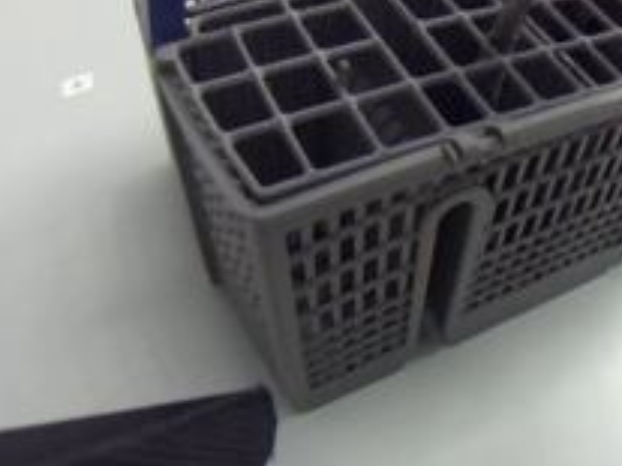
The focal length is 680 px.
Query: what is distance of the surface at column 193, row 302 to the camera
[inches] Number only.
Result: 10.7
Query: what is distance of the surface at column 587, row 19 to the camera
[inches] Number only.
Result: 7.4
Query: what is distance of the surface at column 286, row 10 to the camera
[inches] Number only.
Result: 7.2
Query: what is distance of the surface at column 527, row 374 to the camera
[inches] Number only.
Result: 9.7
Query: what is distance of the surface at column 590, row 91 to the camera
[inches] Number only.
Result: 6.4
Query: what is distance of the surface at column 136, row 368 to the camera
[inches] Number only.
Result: 10.1
